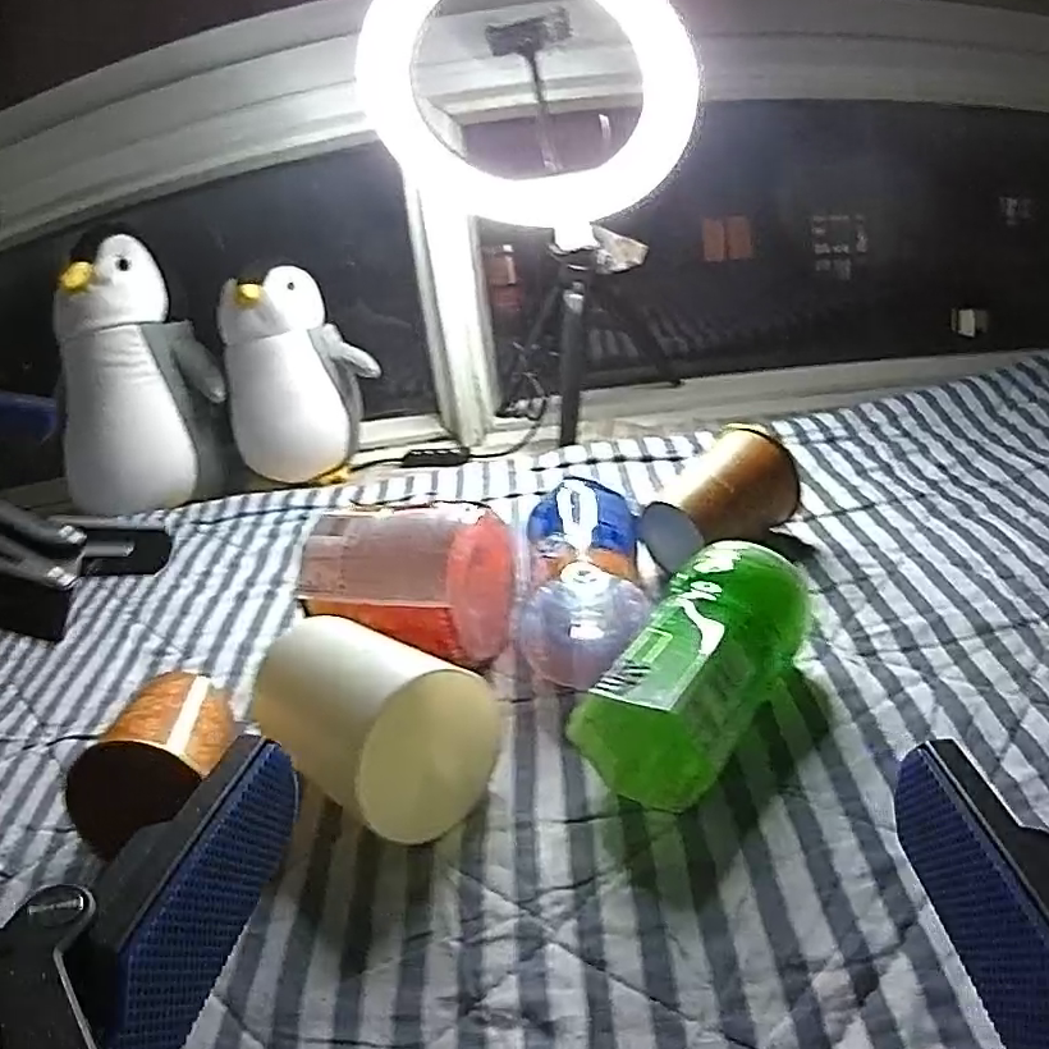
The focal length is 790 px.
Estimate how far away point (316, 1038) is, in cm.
21.0
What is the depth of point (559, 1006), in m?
0.221
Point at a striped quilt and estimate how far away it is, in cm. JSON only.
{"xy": [585, 1041], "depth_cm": 20.8}
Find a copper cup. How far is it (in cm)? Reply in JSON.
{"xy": [741, 486], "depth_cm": 45.6}
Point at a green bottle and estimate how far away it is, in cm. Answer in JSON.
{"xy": [663, 723], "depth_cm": 27.8}
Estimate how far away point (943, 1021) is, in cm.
19.2
